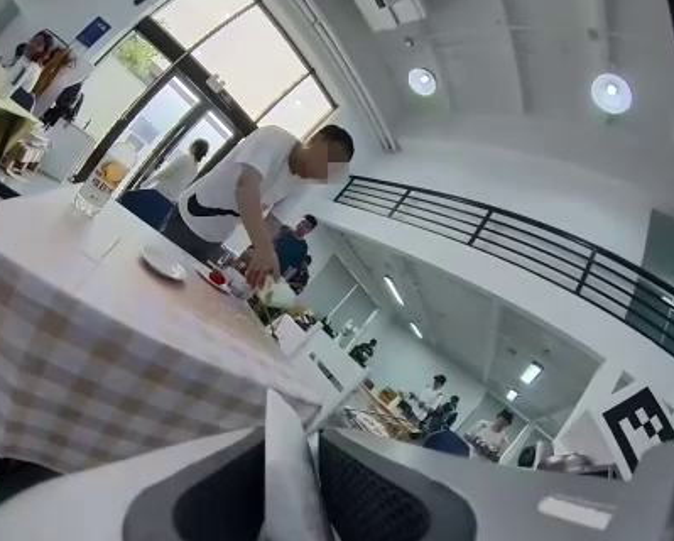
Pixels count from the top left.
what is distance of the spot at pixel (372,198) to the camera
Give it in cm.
507.6 centimeters
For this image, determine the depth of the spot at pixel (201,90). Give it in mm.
3411 millimeters
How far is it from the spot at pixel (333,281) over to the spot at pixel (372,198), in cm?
215.3 centimeters
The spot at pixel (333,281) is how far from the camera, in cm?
615.7 centimeters
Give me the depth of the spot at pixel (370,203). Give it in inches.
197.5 inches
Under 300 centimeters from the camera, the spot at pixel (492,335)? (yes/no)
no
